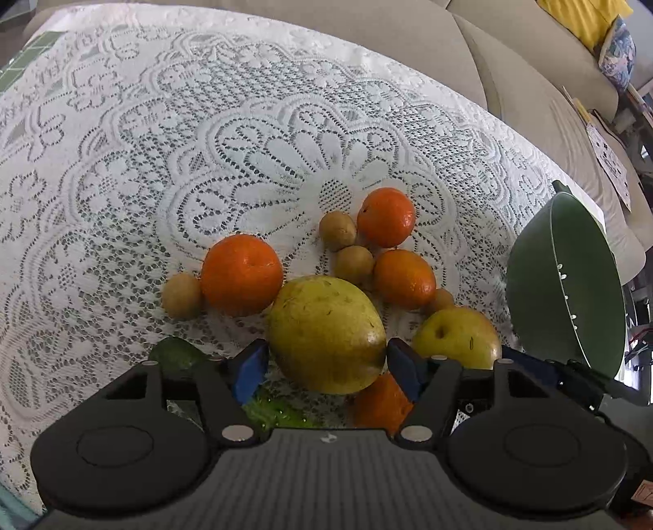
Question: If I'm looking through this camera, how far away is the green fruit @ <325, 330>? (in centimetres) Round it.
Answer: 13 cm

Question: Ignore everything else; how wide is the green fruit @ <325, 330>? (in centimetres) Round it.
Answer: 5 cm

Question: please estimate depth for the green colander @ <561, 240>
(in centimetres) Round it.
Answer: 29 cm

